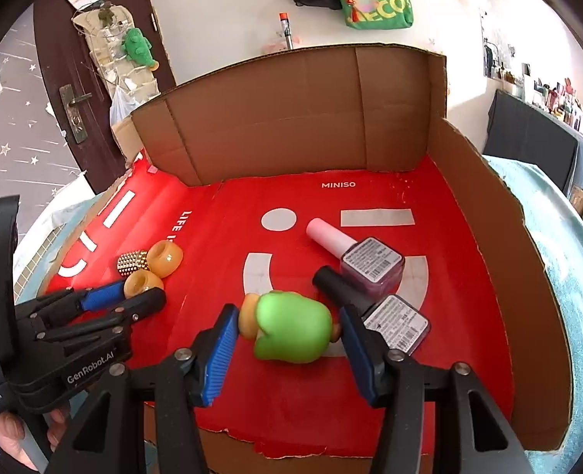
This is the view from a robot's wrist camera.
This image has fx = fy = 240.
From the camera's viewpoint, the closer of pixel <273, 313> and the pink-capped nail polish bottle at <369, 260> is pixel <273, 313>.
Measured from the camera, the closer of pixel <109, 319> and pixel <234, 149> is pixel <109, 319>.
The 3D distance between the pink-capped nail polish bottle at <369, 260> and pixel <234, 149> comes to 20cm.
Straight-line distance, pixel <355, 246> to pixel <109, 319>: 16cm.
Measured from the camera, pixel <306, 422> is 10cm away.
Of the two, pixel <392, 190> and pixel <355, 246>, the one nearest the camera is pixel <355, 246>.
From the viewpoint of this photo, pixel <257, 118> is 22cm away.
